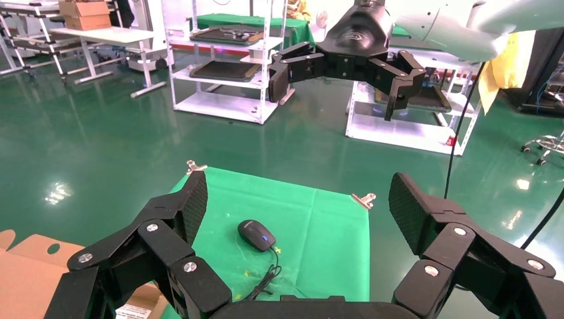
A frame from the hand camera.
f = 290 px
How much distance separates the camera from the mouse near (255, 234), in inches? The camera sees the mouse near (255, 234) at a depth of 27.9 in.
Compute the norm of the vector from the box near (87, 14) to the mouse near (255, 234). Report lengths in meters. The vector from the box near (87, 14) to the mouse near (255, 234) has a length of 3.485 m.
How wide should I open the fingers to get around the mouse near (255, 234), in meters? A grasp on the mouse near (255, 234) requires a jaw opening of about 0.056 m.
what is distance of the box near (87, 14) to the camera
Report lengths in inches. Relative to the camera, the box near (87, 14) sits at a depth of 118.1 in.
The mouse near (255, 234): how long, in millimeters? The physical length of the mouse near (255, 234) comes to roughly 98 mm.
